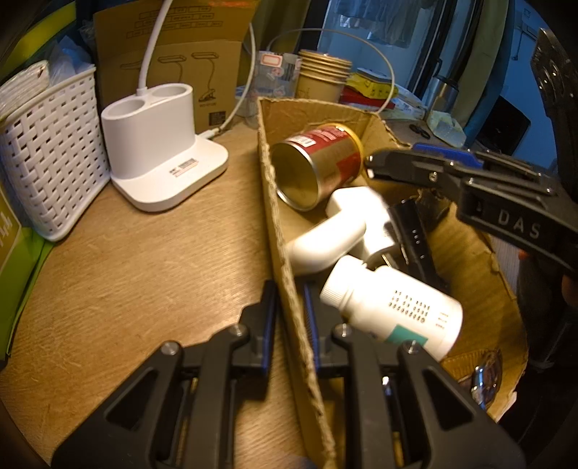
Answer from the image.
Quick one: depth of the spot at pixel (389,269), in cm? The camera is 11 centimeters from the spot at pixel (389,269).
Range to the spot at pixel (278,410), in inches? Its depth is about 4 inches.
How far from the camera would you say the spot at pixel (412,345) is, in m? 0.06 meters.
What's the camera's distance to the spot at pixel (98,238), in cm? Estimated at 13 centimeters.
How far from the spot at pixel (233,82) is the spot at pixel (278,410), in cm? Somewhere around 30 centimeters.
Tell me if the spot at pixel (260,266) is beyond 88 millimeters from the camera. yes
